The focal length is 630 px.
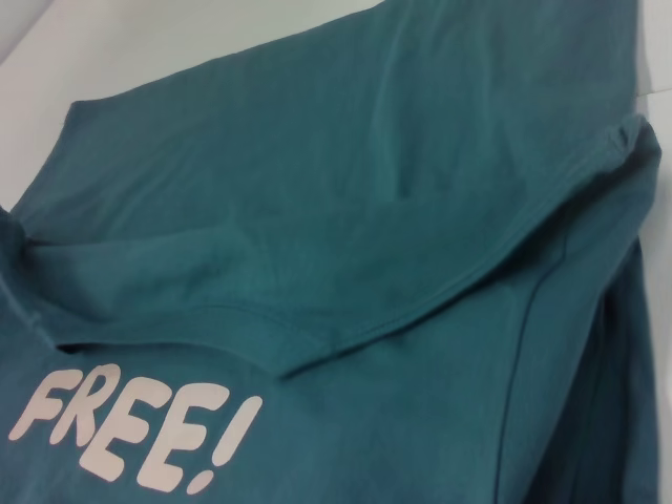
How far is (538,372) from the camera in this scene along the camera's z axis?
238mm

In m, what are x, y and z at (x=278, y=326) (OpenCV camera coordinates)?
(-0.033, 0.037, 0.326)

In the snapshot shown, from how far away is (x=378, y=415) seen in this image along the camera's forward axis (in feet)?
0.859

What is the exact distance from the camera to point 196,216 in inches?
17.09

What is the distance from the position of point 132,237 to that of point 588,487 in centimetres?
34.8

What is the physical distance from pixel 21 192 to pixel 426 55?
41.9cm

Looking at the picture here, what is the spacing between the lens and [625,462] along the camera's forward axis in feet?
0.691

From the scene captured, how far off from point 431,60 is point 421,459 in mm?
273

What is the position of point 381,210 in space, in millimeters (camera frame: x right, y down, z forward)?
(21, -24, 345)

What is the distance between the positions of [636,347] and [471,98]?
7.50 inches

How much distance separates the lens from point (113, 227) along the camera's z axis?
1.575 feet

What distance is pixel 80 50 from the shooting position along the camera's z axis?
81.9cm

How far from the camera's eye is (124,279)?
42.6cm

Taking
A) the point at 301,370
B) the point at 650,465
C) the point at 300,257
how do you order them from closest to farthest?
the point at 650,465 < the point at 301,370 < the point at 300,257

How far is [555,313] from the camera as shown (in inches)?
9.86

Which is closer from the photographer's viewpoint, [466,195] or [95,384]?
[466,195]

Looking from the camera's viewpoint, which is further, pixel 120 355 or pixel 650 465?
pixel 120 355

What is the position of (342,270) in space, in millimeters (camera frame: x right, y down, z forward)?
(0, 8, 329)

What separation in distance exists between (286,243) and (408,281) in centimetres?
9.5

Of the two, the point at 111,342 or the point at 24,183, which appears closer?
the point at 111,342

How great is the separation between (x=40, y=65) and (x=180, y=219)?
0.565m

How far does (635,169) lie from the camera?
277 mm

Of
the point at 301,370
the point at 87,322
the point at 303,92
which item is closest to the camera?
the point at 301,370
